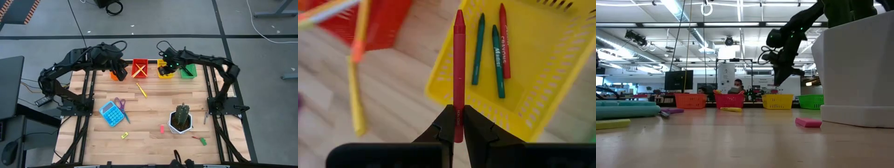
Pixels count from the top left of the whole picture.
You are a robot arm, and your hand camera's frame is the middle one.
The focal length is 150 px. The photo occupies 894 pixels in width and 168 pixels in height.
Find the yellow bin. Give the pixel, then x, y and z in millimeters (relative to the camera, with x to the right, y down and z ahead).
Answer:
(540, 93), at (99, 9, 156)

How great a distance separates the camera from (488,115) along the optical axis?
16.1 cm

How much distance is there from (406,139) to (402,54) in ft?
0.43

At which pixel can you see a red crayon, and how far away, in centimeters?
(458, 70), 9.3 centimeters

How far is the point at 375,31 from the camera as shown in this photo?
17.6 centimetres

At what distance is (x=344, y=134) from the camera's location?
0.886 feet

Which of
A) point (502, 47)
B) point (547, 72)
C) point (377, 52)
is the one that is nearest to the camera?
point (547, 72)

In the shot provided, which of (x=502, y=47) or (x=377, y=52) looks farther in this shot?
(x=377, y=52)

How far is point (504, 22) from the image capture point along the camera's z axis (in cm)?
17.7

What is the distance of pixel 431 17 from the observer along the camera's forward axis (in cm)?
21.0

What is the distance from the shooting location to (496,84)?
0.19 m

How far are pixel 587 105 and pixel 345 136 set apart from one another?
1.177 ft

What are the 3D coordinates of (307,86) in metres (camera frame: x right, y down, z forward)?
(-0.266, 0.004, 0.289)

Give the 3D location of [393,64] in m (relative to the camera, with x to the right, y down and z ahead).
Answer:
(-0.080, -0.032, 0.233)

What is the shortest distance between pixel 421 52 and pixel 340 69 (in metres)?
0.16

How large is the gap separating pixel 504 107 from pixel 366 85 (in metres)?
0.21

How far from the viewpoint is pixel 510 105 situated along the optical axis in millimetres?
184

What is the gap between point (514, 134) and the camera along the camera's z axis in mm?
143

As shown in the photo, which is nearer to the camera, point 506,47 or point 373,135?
point 506,47
